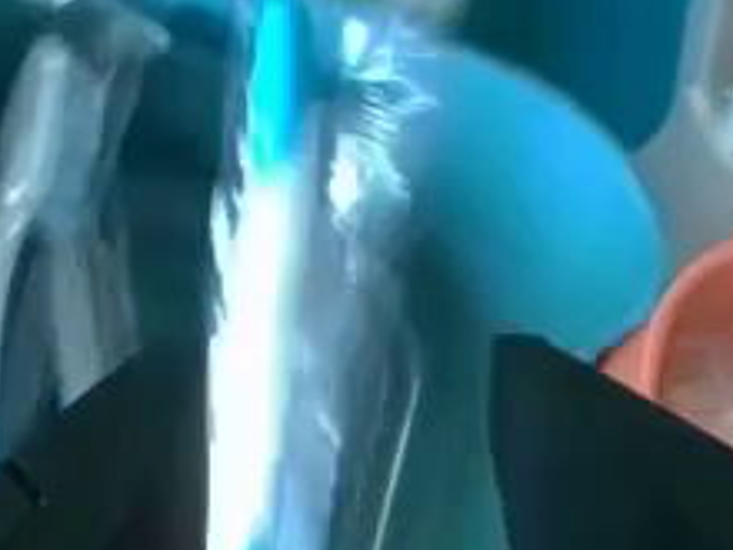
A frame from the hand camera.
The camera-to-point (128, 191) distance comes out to 23.2cm.
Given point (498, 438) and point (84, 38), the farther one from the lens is point (84, 38).
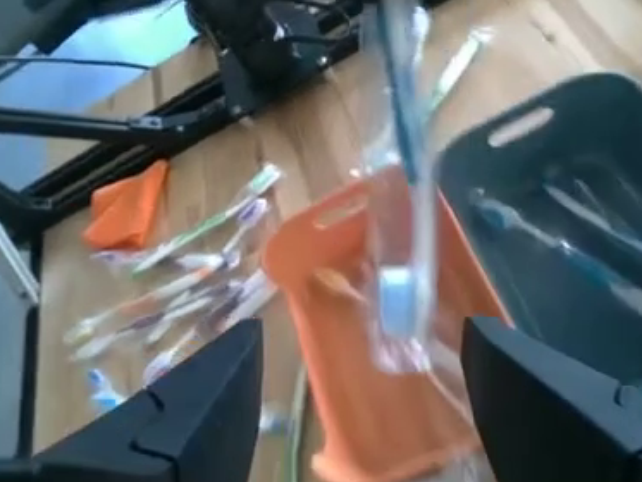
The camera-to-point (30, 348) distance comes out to 61.6cm.
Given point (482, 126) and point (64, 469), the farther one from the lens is point (482, 126).
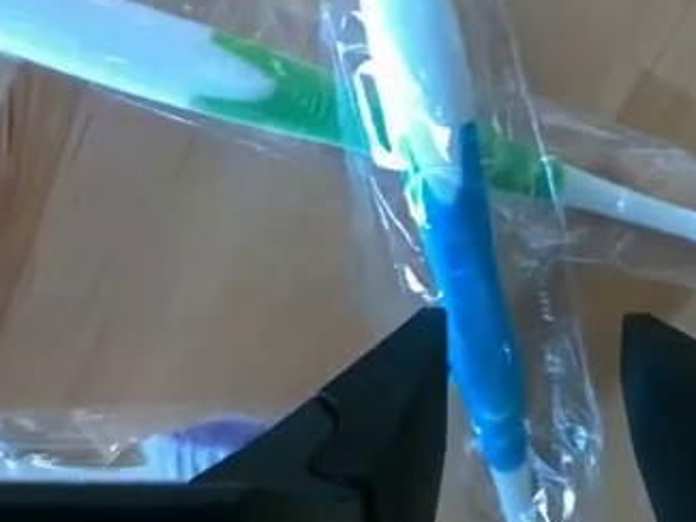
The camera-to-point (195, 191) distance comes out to 12.4cm.
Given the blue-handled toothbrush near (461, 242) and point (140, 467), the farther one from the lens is point (140, 467).
